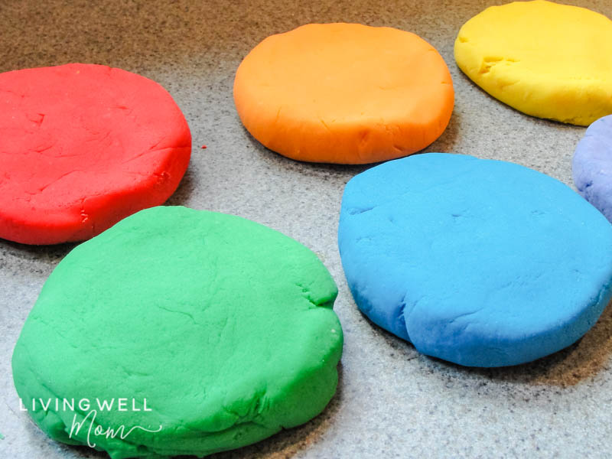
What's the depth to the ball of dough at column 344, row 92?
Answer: 50.8 cm
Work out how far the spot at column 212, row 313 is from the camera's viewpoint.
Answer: 39.4 cm
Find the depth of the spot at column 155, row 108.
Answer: 49.4 cm
